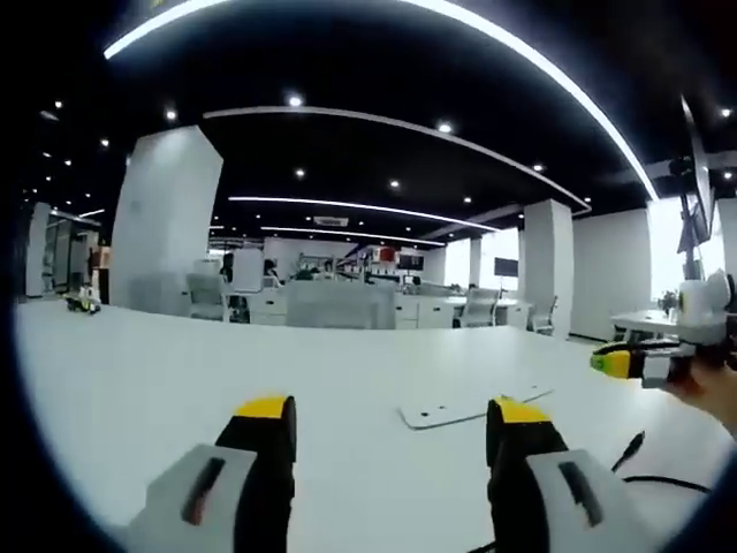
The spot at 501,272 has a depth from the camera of 4.26 metres.
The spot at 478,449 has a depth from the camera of 0.21 metres.
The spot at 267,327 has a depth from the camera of 0.76 metres.
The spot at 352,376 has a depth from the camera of 0.43 metres.
